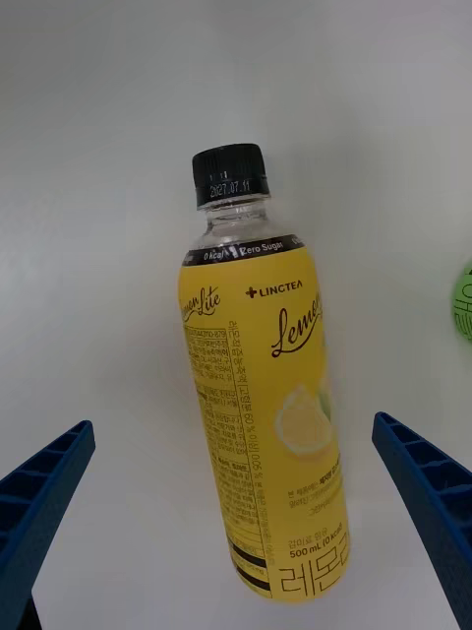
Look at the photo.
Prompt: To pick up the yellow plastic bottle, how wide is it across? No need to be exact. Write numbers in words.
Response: six centimetres

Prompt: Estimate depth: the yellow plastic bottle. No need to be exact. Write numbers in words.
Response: sixteen centimetres

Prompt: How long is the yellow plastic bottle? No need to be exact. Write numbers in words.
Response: twenty centimetres

